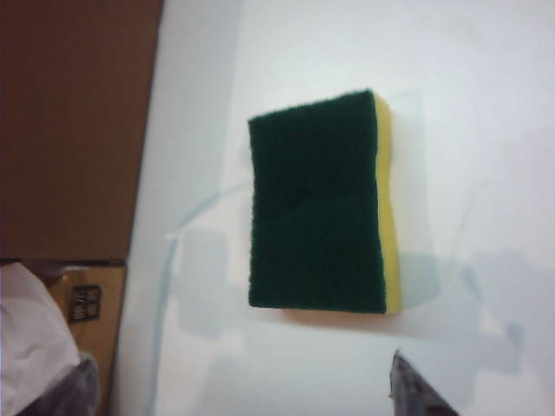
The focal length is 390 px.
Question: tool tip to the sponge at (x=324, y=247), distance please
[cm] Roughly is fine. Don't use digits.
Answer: Ten centimetres

